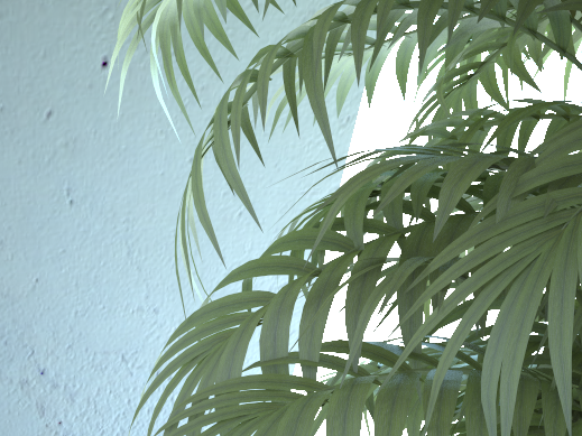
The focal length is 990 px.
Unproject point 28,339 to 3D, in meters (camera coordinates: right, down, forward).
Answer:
(-0.46, 0.21, 1.75)

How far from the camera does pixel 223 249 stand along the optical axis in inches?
67.8

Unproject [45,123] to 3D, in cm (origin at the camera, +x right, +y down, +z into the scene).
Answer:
(-36, -14, 148)

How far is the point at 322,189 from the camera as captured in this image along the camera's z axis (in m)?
1.69

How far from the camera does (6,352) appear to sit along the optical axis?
69.1 inches

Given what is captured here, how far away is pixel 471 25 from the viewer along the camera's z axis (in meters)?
0.68

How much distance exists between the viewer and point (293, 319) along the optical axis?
74.0 inches

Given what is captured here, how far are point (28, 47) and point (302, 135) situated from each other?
1.47ft

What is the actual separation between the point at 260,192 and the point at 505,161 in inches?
45.4

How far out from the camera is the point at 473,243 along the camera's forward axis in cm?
46

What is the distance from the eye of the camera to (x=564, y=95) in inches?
45.2

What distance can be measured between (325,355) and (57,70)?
1.02 meters

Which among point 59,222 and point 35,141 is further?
point 59,222

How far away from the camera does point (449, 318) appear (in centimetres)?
61

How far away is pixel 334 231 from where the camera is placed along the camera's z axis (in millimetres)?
567

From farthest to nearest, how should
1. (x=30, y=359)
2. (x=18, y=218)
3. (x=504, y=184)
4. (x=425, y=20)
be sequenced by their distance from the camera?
1. (x=30, y=359)
2. (x=18, y=218)
3. (x=425, y=20)
4. (x=504, y=184)

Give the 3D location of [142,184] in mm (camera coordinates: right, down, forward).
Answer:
(-236, -53, 1592)

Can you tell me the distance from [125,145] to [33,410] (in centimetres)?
62

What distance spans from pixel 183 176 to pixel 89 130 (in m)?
0.18

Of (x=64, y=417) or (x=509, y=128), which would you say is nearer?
(x=509, y=128)

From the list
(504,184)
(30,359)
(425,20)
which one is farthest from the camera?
(30,359)

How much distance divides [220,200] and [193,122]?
0.16 metres

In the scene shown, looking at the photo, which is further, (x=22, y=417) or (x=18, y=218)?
(x=22, y=417)
